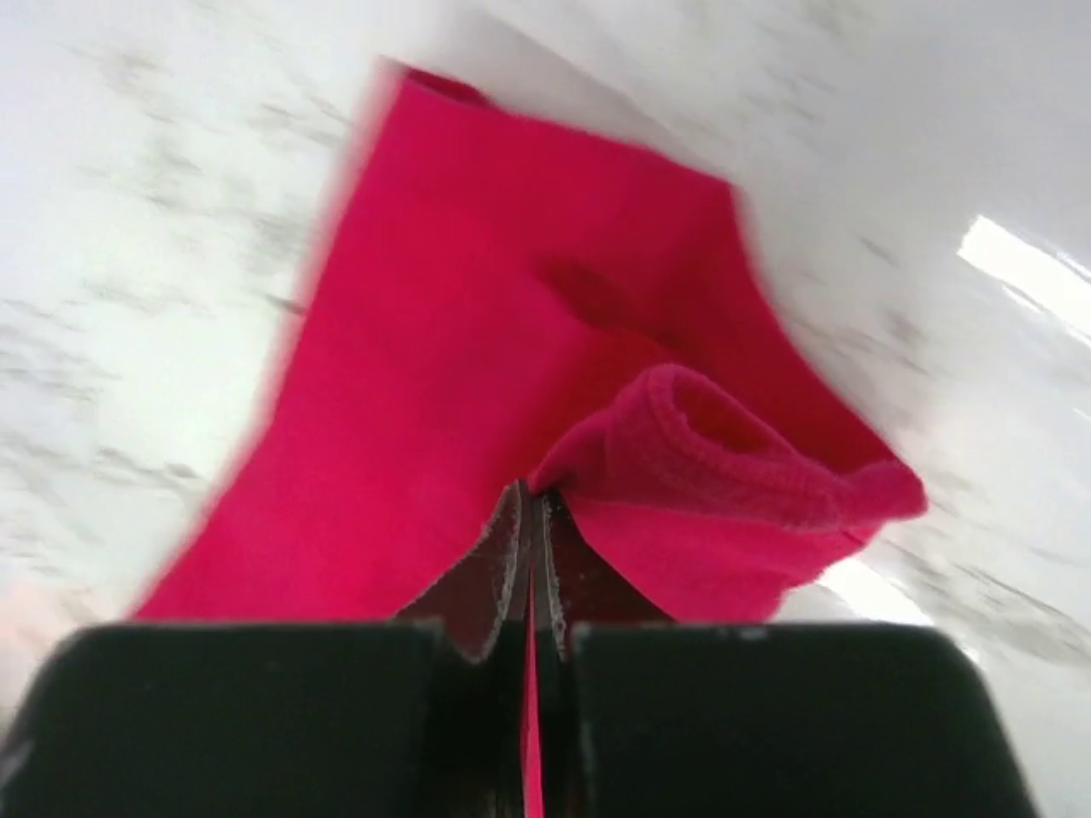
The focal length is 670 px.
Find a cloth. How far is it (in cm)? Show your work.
Pixel: (539, 305)
Endpoints: (299, 335), (800, 582)
Span in the image = √((800 - 299)² + (582 - 335)²) = 559 px
Actual span ≈ 17.9 cm
Distance from the camera = focal length × actual span / span in the image = 670 × 17.9 / 559 = 21.5 cm
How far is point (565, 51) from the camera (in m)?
0.20
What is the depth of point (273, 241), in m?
0.28
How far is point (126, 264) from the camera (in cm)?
33.1
